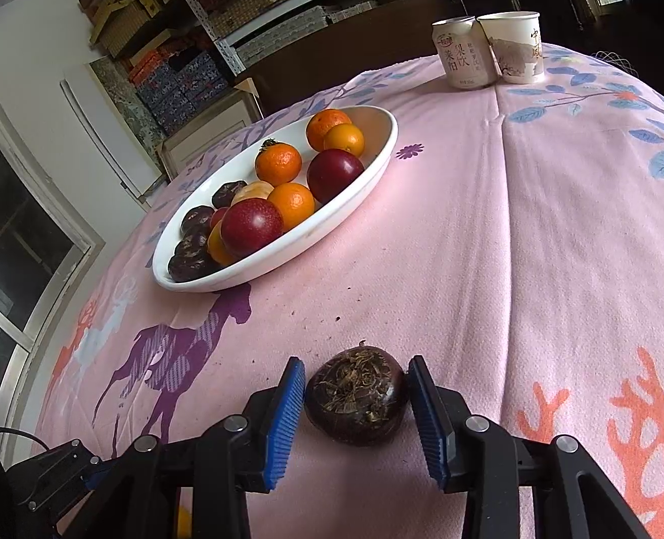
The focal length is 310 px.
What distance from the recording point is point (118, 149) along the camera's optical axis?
119.0cm

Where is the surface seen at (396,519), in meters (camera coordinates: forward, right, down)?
(0.082, 0.021, 0.088)

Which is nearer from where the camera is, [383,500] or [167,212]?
[383,500]

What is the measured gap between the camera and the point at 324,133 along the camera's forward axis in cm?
27.1

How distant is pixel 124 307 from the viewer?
33.5 cm

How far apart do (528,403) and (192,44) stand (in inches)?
72.19

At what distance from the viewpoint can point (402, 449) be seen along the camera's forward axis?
0.101 m

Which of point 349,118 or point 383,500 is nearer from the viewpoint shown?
point 383,500

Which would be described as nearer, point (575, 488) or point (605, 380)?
point (575, 488)

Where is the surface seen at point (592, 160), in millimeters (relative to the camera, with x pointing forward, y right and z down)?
(137, 162, -73)

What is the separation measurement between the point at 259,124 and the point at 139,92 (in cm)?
128.7

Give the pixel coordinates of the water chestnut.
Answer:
(356, 401)

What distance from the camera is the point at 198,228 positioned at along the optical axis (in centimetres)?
26.5

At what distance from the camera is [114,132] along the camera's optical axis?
1.154 meters

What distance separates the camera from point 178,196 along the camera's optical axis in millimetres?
539

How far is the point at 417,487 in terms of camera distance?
0.288ft

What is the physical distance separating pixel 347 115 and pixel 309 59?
0.952 metres

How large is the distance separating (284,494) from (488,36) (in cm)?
42.2
